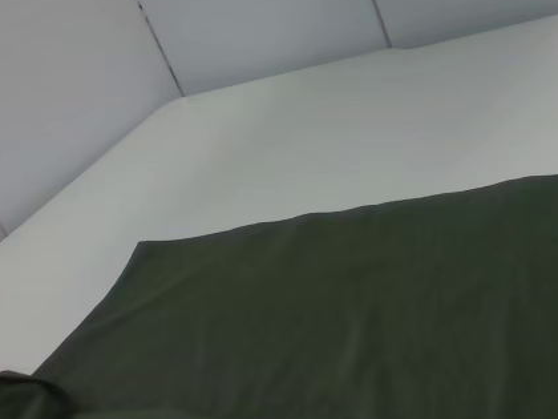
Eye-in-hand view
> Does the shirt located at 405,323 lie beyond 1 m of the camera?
No
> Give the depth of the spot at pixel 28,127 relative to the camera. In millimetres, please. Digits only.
1033
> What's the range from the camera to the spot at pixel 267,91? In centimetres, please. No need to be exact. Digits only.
107
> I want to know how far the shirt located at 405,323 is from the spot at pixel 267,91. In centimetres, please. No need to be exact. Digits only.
61
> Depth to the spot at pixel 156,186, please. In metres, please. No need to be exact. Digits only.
0.92
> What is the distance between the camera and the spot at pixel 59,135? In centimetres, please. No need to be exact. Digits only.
107
